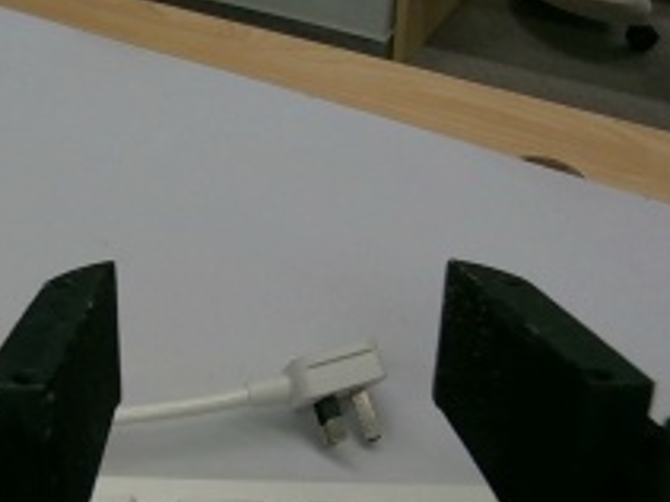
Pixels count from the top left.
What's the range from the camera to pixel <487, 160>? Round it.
Around 41 cm.
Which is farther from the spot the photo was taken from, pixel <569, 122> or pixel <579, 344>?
Pixel <569, 122>.
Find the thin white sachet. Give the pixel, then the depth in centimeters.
No thin white sachet in this image.
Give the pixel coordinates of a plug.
<335, 386>
